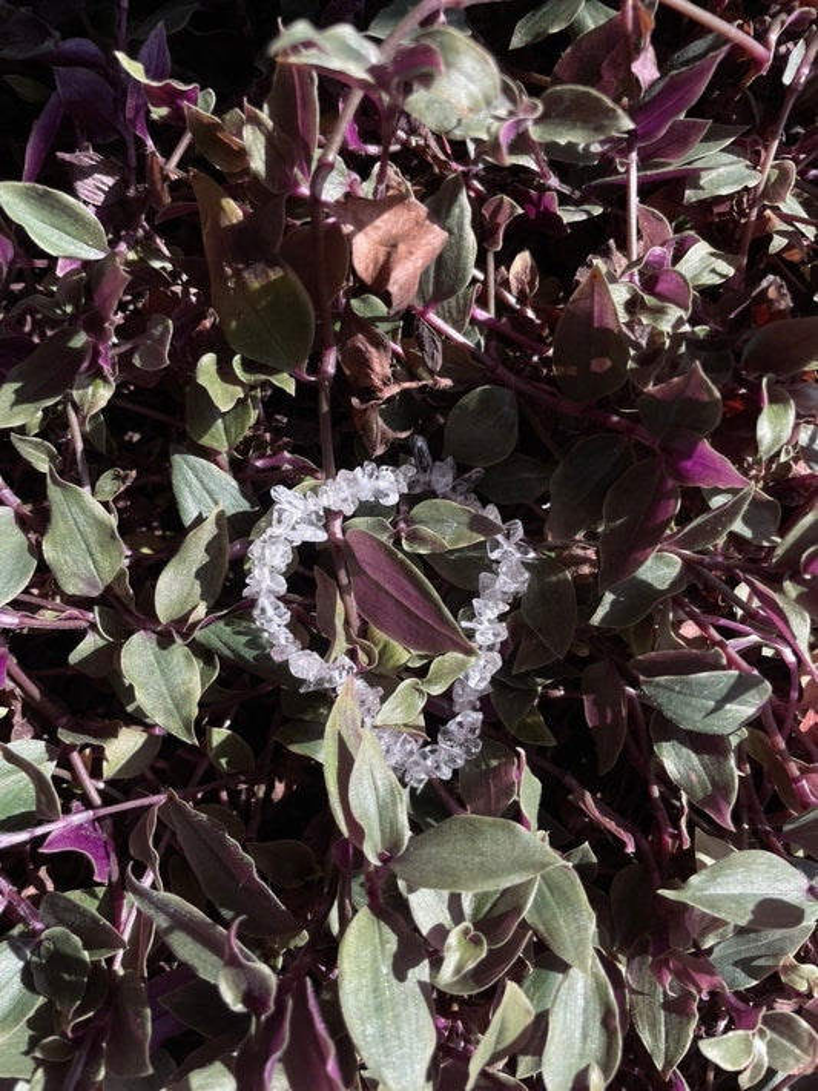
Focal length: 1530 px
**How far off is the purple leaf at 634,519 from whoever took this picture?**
About 0.354m.

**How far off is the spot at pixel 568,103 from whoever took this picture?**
About 0.318m.

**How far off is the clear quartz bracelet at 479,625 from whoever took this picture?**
About 0.365m.

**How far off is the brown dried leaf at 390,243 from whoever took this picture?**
About 0.340m.

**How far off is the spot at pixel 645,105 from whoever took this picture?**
About 0.372m.

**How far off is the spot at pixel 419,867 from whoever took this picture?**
About 0.336m.

